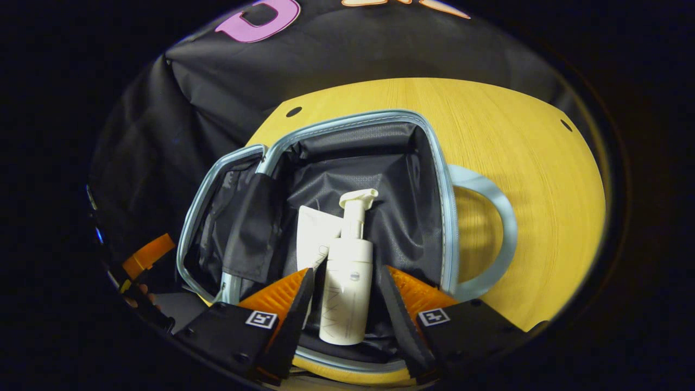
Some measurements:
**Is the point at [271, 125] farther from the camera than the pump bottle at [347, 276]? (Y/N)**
Y

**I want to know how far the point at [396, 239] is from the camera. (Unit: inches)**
7.4 inches

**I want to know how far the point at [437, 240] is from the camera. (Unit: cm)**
12.4 centimeters

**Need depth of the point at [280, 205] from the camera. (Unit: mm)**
241 millimeters

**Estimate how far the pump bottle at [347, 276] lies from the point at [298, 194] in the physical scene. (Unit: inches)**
6.6 inches

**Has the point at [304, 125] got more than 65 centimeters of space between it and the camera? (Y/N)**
N

